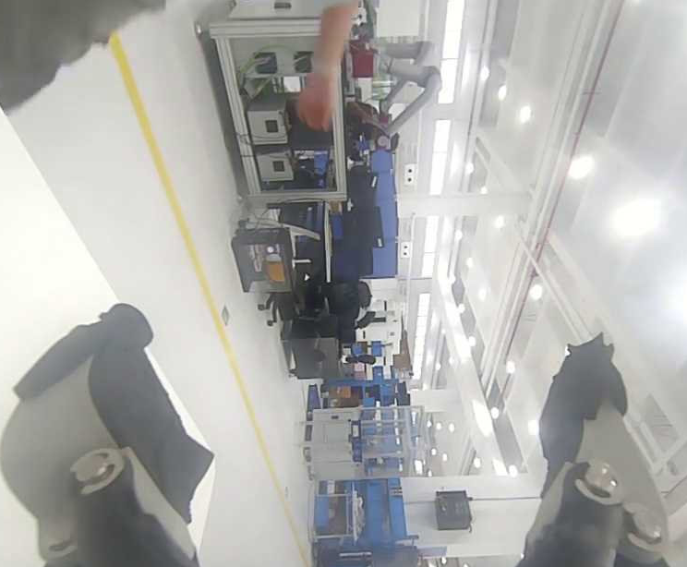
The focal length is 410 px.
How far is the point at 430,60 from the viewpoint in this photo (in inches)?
142.62

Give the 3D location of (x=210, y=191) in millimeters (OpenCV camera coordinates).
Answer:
(-882, -585, 2923)

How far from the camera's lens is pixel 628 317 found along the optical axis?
190.97 inches

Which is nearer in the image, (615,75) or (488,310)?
(615,75)

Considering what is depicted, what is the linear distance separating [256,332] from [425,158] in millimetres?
4362

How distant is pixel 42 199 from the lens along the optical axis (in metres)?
0.478

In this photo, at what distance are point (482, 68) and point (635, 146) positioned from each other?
2786 mm

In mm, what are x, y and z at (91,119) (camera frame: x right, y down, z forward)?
(-971, -616, 1763)

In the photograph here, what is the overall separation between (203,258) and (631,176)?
474.6cm

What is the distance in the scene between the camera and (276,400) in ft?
14.271

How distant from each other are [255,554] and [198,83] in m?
3.582

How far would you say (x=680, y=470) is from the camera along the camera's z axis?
4363 mm

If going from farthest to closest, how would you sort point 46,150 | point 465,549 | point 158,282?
1. point 465,549
2. point 158,282
3. point 46,150

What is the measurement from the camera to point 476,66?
654.1 cm

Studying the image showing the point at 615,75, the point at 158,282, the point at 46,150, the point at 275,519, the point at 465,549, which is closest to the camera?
the point at 46,150

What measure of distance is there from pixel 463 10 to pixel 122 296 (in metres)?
6.418

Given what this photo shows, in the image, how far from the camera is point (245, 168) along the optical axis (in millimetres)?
3411

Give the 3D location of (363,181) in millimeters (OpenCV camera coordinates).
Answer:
(189, -846, 3699)

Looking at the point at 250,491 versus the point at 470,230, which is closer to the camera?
the point at 250,491

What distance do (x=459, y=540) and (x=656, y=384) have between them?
359.1 centimetres

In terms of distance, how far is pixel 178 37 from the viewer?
262.9cm

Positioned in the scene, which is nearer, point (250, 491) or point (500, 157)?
point (250, 491)

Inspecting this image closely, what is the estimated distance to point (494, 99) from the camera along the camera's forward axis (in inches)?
264.48
